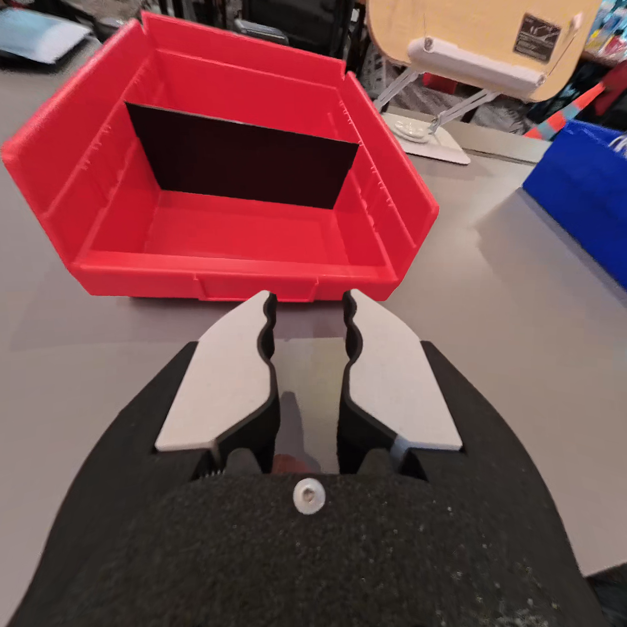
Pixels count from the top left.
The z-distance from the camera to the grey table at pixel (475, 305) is 275 mm.
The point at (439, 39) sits 324 mm from the camera.
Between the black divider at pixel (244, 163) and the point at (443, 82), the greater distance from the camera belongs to the point at (443, 82).
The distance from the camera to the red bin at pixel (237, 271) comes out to 164 mm.
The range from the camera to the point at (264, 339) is 96 mm.
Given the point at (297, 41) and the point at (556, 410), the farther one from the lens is the point at (297, 41).
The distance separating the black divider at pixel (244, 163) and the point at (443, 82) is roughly 4727 mm.
